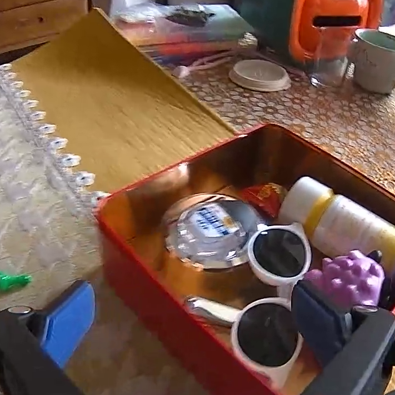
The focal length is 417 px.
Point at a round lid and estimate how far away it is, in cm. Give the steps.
Pixel: (259, 73)
Endpoints: (228, 76), (289, 76)
Size in pixels = 289 − 228 = 61 px
True size ≈ 8.4 cm
Distance = focal length × true size / size in pixels = 417 × 8.4 / 61 = 57.4 cm
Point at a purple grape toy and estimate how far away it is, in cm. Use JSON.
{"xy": [348, 280], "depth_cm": 22.6}
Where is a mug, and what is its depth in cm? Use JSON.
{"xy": [381, 60], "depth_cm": 51.1}
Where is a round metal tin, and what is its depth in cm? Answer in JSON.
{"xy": [209, 229], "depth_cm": 26.9}
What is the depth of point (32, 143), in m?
0.42
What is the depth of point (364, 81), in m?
0.55
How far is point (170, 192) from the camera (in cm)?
31.4
